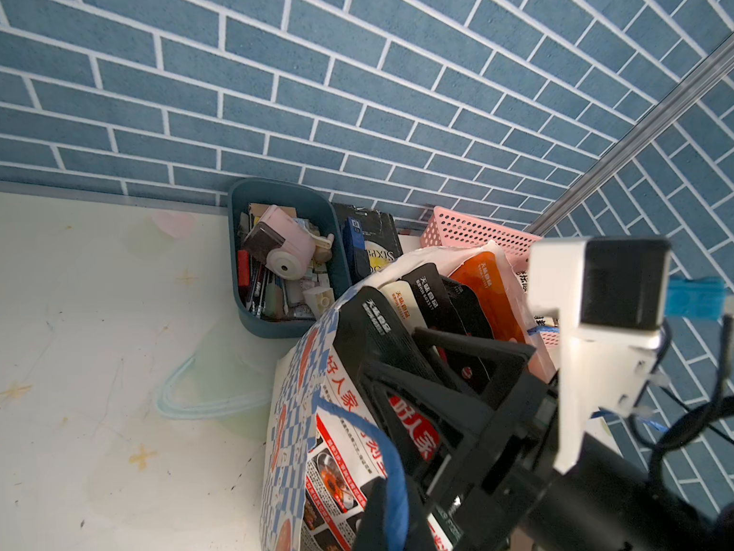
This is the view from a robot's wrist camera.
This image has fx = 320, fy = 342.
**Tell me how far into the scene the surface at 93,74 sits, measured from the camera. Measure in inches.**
Roughly 15.8in.

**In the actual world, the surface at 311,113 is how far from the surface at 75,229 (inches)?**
~13.5in

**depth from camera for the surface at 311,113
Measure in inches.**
It's about 19.0in away.

